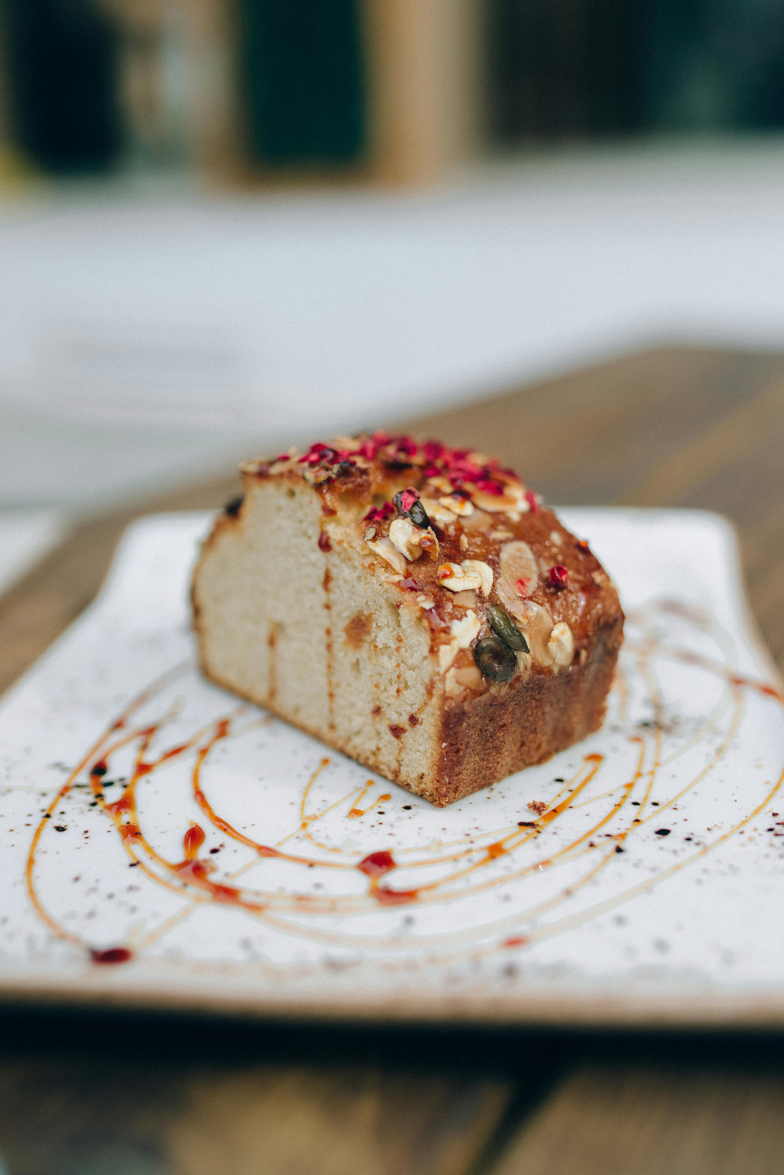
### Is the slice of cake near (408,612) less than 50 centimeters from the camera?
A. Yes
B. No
A

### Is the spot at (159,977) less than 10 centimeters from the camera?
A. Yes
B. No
B

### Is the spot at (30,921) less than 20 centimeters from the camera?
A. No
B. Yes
A

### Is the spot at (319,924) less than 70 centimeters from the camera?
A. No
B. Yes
B

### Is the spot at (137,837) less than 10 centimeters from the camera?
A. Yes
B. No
B

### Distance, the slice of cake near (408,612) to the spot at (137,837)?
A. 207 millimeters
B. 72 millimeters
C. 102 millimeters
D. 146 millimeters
B

